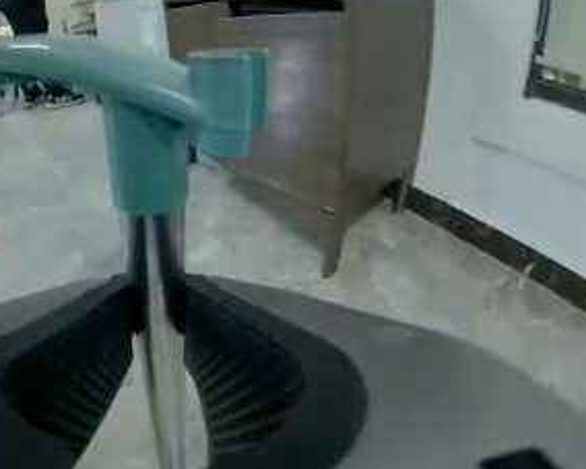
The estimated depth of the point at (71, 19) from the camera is 60 inches.
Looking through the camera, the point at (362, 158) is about 31 inches away.
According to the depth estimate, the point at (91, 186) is 43 inches from the camera.
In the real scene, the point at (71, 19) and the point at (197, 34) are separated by 68 inches, point to point.
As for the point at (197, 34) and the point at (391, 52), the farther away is the point at (197, 34).
